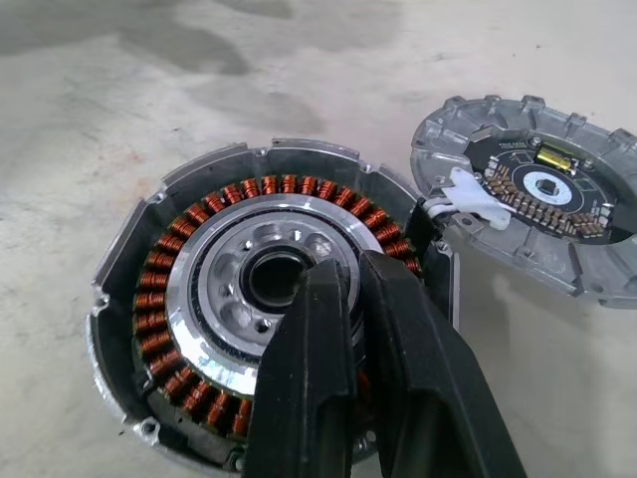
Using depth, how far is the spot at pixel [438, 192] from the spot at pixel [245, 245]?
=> approx. 5.5 cm
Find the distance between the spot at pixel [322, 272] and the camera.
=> approx. 8.7 cm
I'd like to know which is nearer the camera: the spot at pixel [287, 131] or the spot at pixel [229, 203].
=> the spot at pixel [229, 203]
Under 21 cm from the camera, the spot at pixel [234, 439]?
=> yes
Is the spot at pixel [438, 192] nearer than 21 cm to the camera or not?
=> yes
